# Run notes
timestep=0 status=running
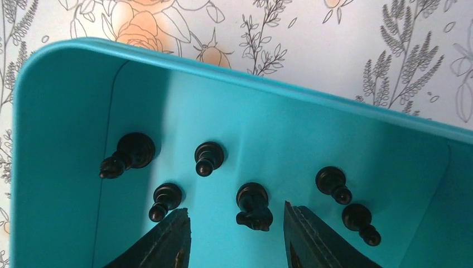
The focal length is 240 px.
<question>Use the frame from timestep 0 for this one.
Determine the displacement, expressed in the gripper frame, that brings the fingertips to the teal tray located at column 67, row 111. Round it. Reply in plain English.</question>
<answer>Travel 7 centimetres left, 4 centimetres up and 1 centimetre forward.</answer>
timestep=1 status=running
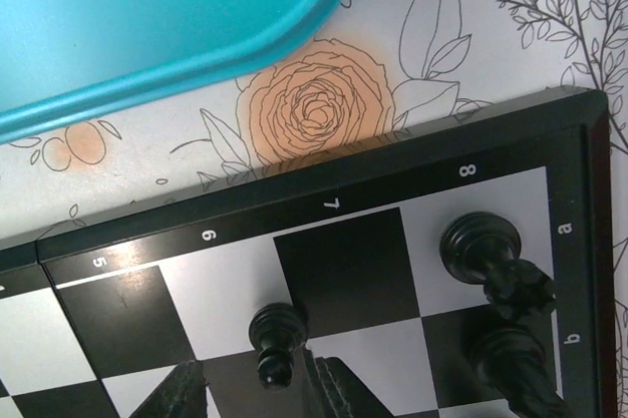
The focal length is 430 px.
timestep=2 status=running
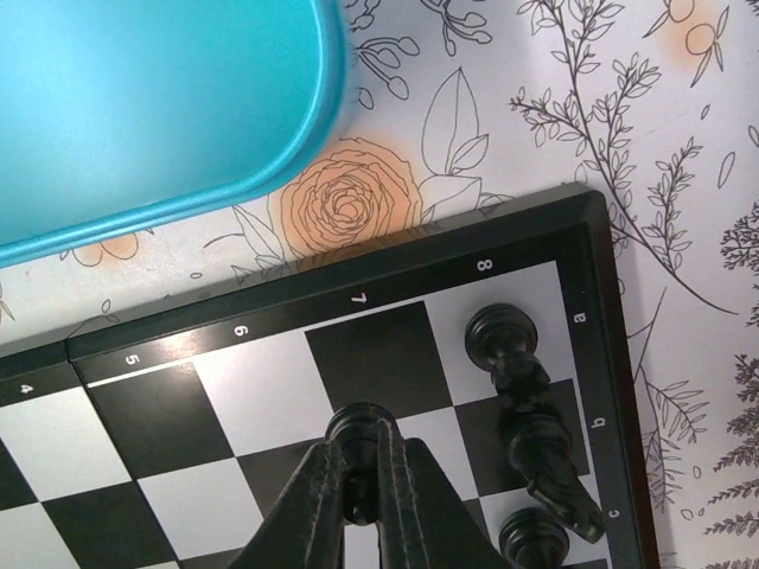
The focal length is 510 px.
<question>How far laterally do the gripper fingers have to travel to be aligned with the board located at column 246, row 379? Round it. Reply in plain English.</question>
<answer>3 centimetres left, roughly.</answer>
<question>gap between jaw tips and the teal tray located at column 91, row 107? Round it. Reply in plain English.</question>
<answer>The fingertips are 11 centimetres from the teal tray located at column 91, row 107.</answer>
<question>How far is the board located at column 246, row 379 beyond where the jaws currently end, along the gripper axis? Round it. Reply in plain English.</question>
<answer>Roughly 4 centimetres.</answer>
